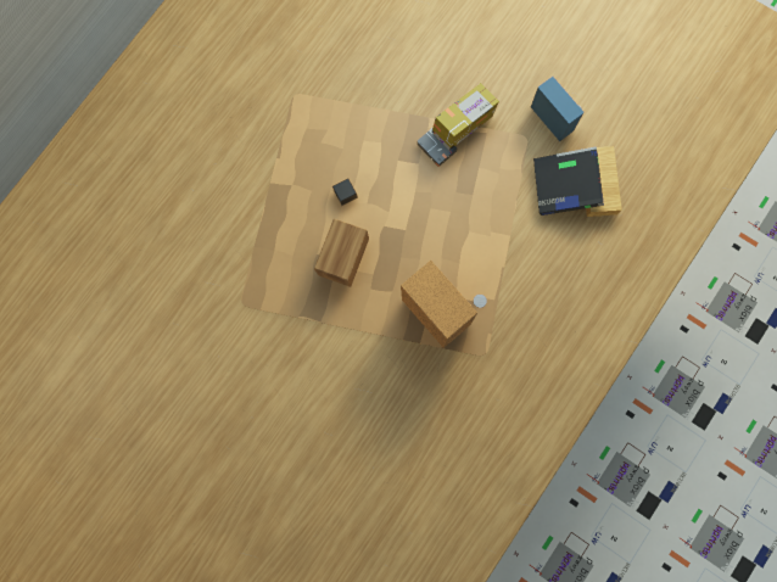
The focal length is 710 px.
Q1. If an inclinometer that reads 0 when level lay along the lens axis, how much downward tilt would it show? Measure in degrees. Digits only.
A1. 79

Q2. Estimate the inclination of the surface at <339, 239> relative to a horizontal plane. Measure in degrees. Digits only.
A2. 0

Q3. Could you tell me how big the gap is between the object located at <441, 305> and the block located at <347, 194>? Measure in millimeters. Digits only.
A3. 166

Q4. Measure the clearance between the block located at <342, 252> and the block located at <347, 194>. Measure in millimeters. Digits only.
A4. 35

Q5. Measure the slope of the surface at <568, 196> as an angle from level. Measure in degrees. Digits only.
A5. 20

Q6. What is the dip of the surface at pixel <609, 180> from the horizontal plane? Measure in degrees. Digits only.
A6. 0

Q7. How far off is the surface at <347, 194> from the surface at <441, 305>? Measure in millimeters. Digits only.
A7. 250

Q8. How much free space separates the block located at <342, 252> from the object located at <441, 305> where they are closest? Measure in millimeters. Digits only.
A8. 79

